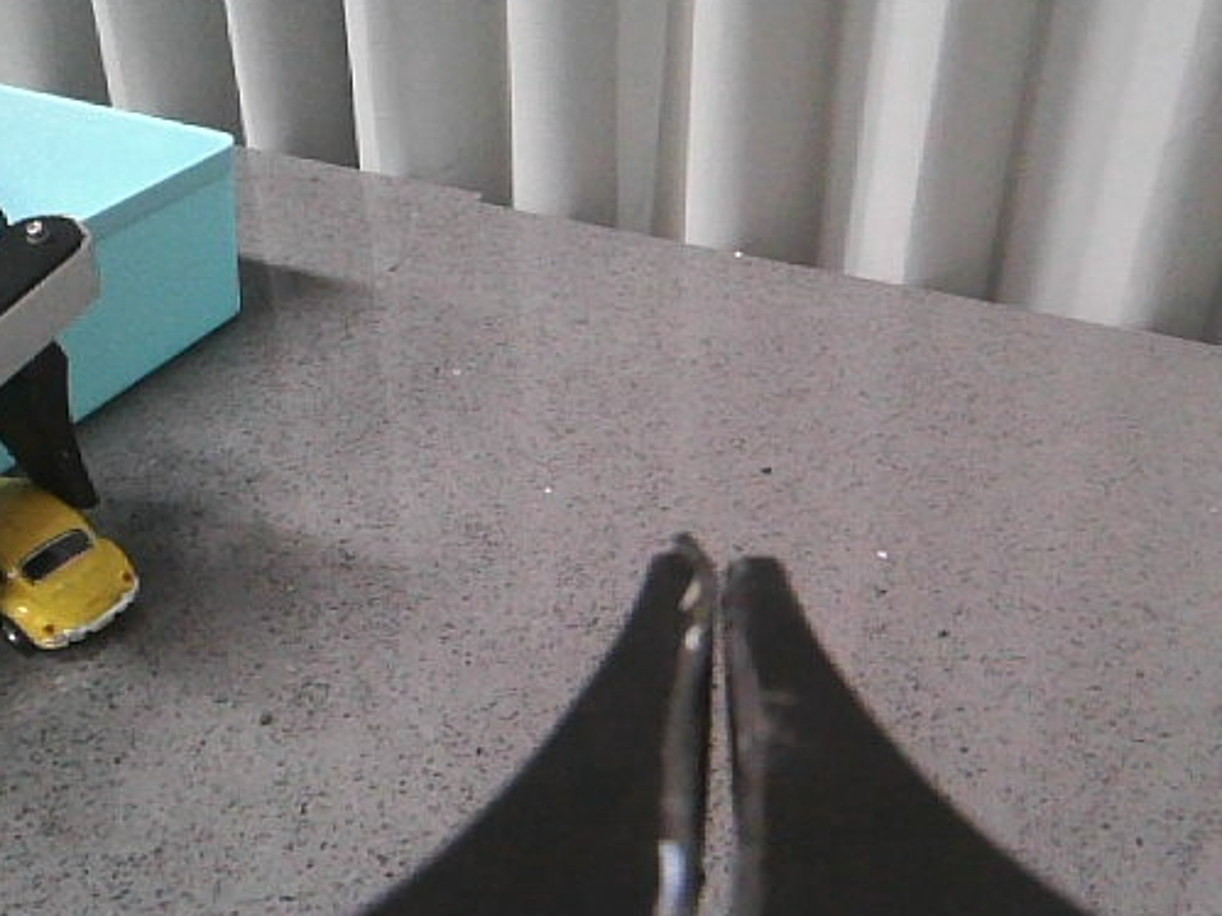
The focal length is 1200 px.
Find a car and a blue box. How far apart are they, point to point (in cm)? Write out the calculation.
Car: at (18, 557), depth ≈ 44.1 cm
Blue box: at (155, 275), depth ≈ 58.5 cm
Offset in the image plane ≈ 10.8 cm
Depth offset = 58.5 - 44.1 = 14.4 cm
Straight-line distance = √(offset in the image plane² + depth offset²) = √(10.8² + 14.4²) = 18.0 cm
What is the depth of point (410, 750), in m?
0.423
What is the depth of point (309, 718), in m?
0.433
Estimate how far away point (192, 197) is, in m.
0.595
